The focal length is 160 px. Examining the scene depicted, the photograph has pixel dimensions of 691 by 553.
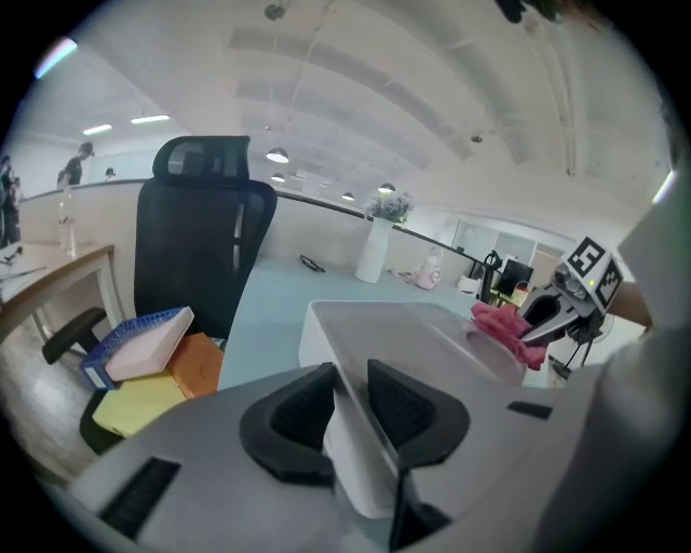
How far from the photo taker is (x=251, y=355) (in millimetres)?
182

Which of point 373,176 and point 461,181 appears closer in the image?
point 461,181

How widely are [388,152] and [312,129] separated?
1.96m

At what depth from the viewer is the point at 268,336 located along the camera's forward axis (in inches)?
8.84

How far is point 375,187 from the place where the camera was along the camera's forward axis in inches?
187.64

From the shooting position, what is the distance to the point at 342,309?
171 mm

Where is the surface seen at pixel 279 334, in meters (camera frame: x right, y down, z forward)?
(-0.108, 0.088, 0.236)

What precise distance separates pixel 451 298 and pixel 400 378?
31.85 inches

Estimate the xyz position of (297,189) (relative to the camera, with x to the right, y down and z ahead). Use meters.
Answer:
(-1.731, -3.043, 5.033)

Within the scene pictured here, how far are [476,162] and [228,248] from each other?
15.325 ft

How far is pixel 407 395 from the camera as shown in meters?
0.06

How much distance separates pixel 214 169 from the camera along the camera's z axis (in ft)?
1.11

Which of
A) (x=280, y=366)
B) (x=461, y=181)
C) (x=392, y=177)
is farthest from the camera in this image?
(x=392, y=177)

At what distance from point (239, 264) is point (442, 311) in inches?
20.39

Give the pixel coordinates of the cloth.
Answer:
[499,324]

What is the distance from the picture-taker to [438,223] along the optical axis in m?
3.79

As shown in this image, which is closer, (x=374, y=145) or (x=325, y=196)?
(x=374, y=145)

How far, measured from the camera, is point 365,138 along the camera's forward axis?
316.9cm
